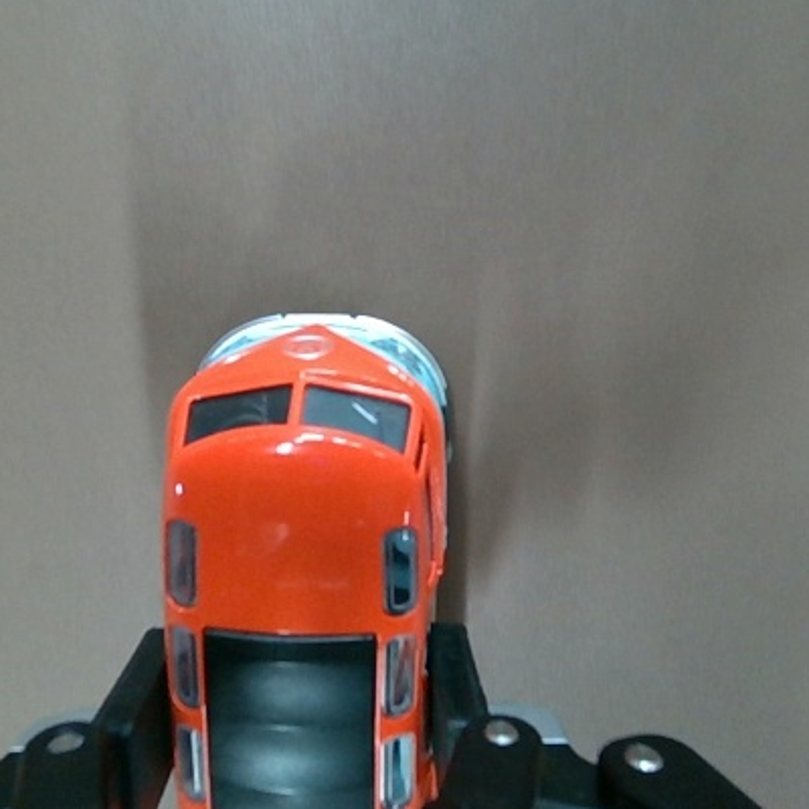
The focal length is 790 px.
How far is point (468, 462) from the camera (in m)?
0.167
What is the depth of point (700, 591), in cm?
16.8
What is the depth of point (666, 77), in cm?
14.8
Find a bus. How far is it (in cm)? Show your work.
Location: (306, 447)
Edge pixels: (165, 578), (436, 585)
Apparent size = sqrt((436 - 165)^2 + (585 - 578)^2) = 271 px
Real size: about 4.4 cm
Depth = focal length * real size / apparent size = 790 * 4.4 / 271 = 12.8 cm
